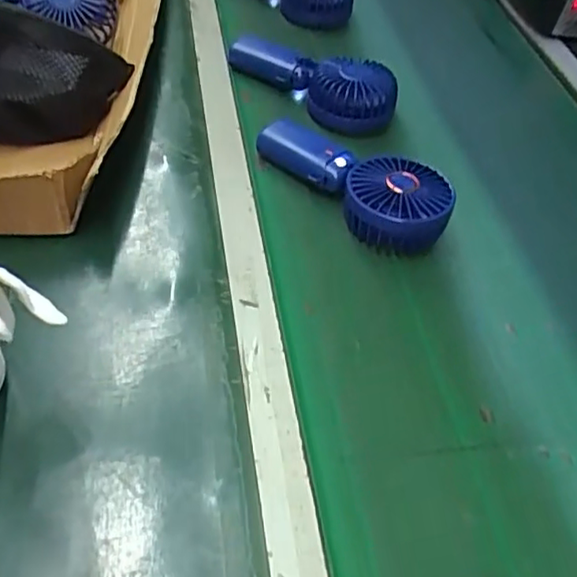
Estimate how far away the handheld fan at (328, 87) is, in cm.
65.2
